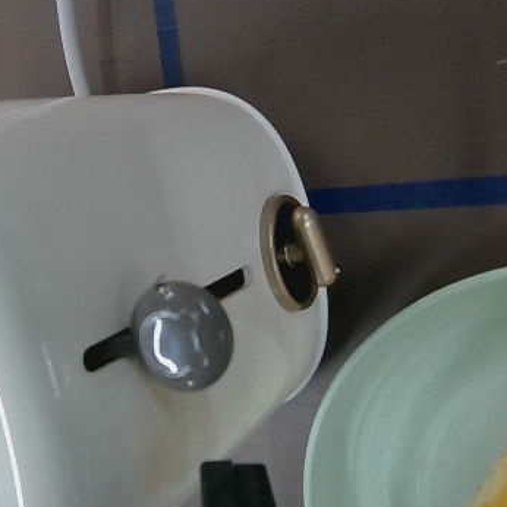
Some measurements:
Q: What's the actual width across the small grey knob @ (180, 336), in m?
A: 0.021m
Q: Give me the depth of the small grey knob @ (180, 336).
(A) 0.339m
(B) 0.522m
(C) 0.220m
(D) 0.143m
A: (D) 0.143m
